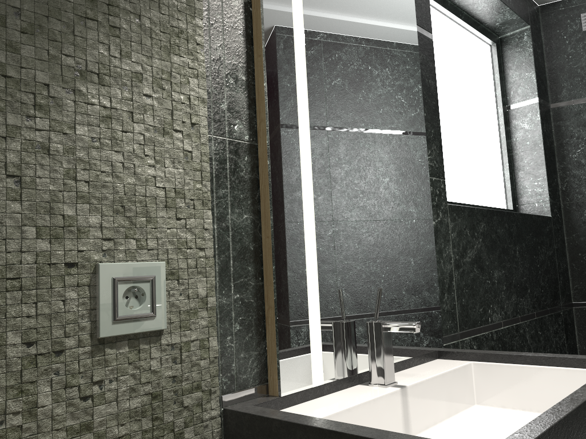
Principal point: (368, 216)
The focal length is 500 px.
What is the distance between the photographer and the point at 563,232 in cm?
276

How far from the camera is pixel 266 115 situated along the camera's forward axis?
1.17m

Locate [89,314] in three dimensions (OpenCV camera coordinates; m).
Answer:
(-0.48, 0.17, 0.86)

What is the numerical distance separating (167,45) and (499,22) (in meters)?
2.14

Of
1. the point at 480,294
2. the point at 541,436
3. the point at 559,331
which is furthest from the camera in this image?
the point at 559,331

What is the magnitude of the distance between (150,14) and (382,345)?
2.97ft

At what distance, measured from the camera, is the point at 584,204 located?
2.75m

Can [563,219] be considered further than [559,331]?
Yes

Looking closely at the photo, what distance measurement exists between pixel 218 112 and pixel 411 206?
684mm

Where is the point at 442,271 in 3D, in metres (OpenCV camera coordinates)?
(0.26, 0.20, 1.75)

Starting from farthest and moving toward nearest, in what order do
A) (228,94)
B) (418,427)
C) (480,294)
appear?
1. (480,294)
2. (418,427)
3. (228,94)

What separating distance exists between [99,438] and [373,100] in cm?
108

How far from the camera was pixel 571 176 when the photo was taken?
2786 mm

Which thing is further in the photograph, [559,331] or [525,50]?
[525,50]

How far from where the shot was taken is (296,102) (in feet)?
4.09

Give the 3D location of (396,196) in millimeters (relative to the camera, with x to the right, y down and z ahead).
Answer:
(88, -59, 1520)

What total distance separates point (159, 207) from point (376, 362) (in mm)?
642

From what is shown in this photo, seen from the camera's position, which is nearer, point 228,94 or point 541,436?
point 541,436

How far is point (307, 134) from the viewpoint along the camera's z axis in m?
1.26

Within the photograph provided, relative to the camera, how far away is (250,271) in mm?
1130

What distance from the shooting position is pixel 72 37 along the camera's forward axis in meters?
0.90

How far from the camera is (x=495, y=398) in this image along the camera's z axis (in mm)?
1443

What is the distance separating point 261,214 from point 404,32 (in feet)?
2.86
